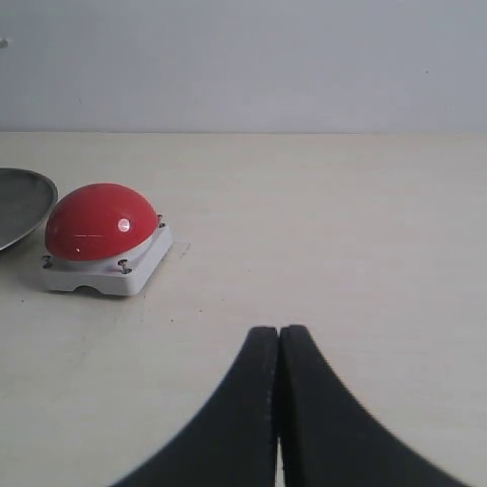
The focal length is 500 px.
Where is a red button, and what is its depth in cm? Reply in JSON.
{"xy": [102, 220], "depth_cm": 39.8}
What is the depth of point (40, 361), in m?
0.36
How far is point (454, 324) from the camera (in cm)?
37.2
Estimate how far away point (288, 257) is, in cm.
45.0
